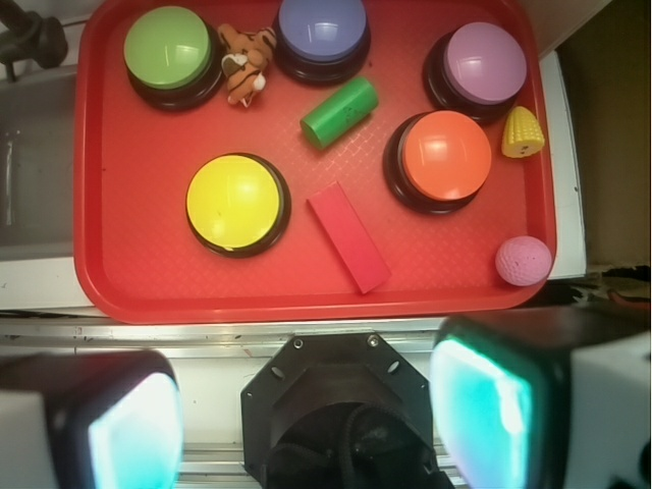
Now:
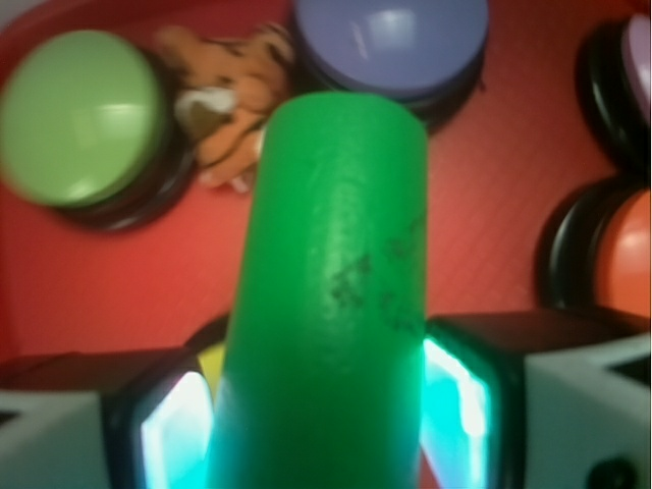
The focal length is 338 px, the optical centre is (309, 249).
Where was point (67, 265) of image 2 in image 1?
[137, 131]
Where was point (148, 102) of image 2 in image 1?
[203, 48]
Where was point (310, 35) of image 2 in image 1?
[285, 29]
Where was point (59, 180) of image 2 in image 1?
[151, 78]
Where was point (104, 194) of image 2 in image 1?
[173, 89]
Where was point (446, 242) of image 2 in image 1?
[344, 145]
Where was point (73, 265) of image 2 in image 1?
[141, 131]
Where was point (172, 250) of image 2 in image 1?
[199, 130]
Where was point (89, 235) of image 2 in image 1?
[153, 116]
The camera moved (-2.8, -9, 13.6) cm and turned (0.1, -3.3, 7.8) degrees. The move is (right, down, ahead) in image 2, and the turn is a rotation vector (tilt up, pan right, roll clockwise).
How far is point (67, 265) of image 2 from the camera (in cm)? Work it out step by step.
Match in image 1: (137, 131)
Lens distortion: too large to triangulate
Depth by eye ≈ 15.7 cm
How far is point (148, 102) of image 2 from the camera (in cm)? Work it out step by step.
Match in image 1: (203, 48)
Lens distortion: too large to triangulate
Depth by eye ≈ 12.6 cm
